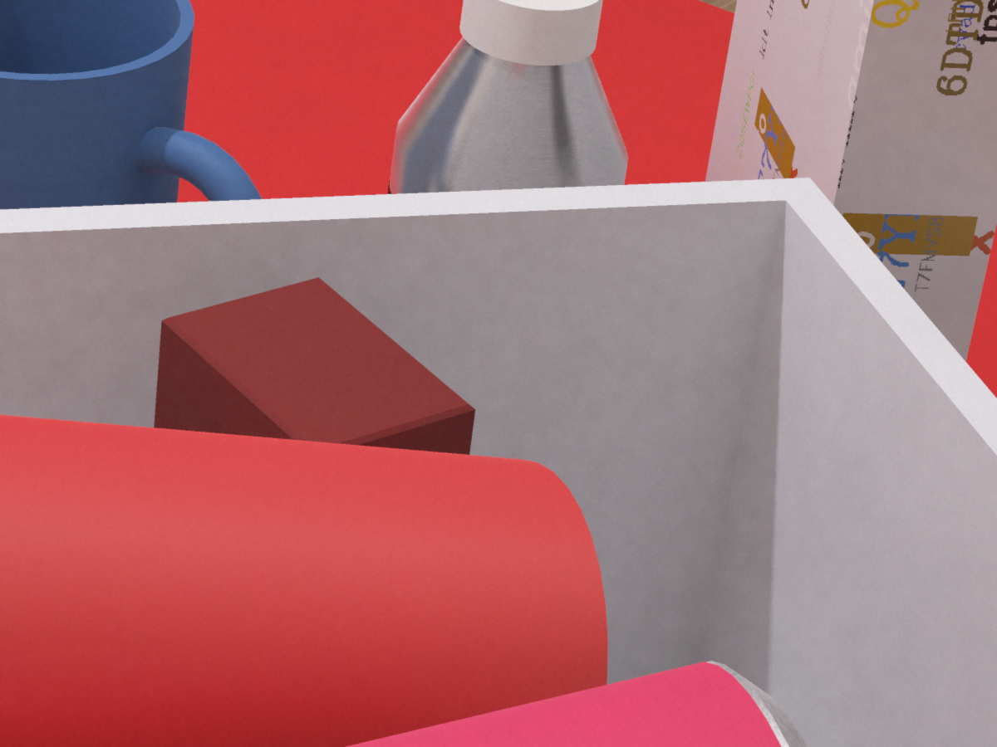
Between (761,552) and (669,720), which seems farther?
(761,552)

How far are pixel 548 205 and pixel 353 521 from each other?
0.549ft

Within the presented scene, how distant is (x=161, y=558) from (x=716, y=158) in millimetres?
344

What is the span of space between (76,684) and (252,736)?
0.029m

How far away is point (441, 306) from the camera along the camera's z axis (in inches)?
27.08

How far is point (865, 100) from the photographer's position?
73.4 centimetres

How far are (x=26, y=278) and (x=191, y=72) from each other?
0.350 metres

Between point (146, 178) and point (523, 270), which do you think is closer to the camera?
point (523, 270)

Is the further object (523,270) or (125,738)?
(523,270)

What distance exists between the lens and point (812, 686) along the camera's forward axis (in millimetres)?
703

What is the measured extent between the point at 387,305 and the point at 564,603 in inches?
6.09

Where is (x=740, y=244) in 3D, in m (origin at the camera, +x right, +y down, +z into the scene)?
(0.049, -0.026, 0.703)

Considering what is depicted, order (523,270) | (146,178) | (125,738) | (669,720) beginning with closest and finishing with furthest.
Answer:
(669,720) < (125,738) < (523,270) < (146,178)

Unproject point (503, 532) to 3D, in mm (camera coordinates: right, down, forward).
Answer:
(1, 25, 543)

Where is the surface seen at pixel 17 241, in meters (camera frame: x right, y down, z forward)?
(-0.089, -0.024, 0.650)

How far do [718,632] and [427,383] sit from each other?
0.153 metres

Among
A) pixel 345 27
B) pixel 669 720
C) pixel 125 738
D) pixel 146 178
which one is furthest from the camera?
pixel 345 27

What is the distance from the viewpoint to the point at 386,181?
3.129ft

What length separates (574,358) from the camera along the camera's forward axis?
2.312 feet

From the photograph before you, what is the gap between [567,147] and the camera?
2.486ft

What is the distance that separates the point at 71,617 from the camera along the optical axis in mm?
504

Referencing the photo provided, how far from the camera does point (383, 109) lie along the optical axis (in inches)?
39.08

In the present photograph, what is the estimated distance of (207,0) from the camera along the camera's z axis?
1042 millimetres
